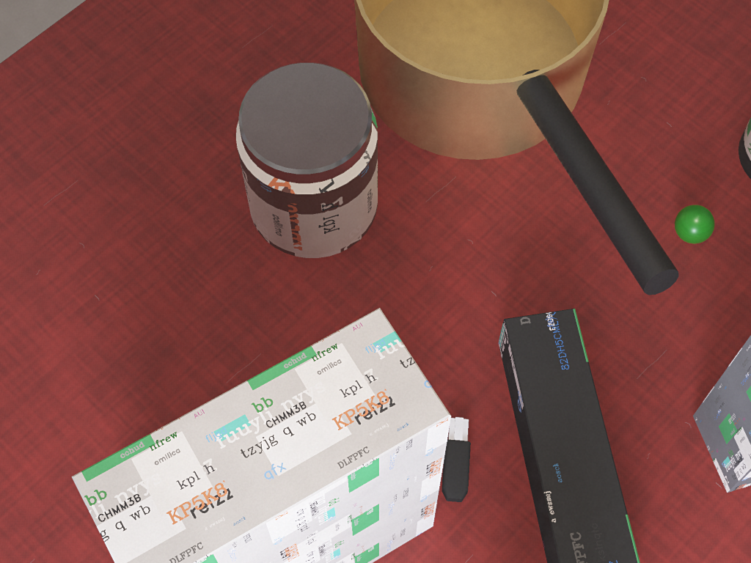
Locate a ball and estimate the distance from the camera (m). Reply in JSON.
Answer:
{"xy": [694, 223], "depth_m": 0.788}

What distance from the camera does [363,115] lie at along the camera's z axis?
72.2 centimetres

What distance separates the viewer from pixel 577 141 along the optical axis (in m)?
0.720

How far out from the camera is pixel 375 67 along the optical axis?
802 millimetres

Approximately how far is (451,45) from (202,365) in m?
0.301

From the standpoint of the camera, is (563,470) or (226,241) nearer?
(563,470)

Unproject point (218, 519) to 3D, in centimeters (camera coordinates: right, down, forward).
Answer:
(-6.9, 10.4, 52.0)

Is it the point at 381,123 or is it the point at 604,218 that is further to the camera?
the point at 381,123

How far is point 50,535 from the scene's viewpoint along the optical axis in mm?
724

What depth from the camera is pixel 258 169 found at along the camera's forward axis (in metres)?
0.724

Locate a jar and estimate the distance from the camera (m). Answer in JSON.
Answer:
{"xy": [309, 159], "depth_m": 0.708}

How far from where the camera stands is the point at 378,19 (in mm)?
886

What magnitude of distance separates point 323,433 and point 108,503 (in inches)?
3.90

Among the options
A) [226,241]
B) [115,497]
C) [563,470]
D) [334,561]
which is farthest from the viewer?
[226,241]

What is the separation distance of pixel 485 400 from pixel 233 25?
13.58 inches

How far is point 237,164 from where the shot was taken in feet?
2.746

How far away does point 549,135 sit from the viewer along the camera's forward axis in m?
0.734

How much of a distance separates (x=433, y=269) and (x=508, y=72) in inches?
6.61

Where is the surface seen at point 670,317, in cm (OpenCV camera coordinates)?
(19.4, 2.3, 78.5)
